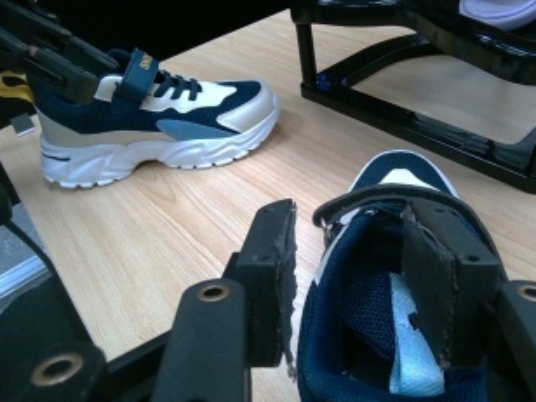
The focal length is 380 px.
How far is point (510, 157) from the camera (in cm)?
29.0
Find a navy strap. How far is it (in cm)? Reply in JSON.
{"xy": [143, 68], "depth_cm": 30.5}
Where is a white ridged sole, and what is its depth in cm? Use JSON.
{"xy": [86, 167], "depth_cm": 33.5}
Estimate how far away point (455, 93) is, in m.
0.39
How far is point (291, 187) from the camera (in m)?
0.31
